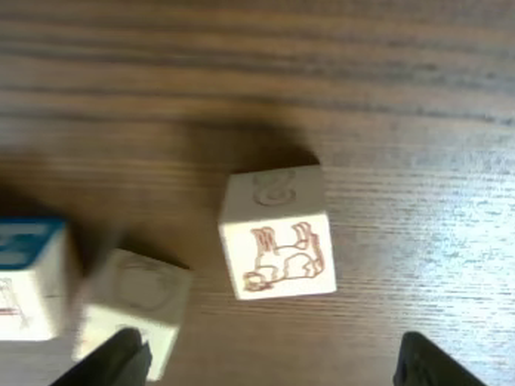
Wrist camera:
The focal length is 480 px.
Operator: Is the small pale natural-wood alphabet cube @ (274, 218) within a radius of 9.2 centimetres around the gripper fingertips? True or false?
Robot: True.
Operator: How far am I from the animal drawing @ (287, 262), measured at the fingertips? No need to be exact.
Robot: Approx. 5 centimetres.
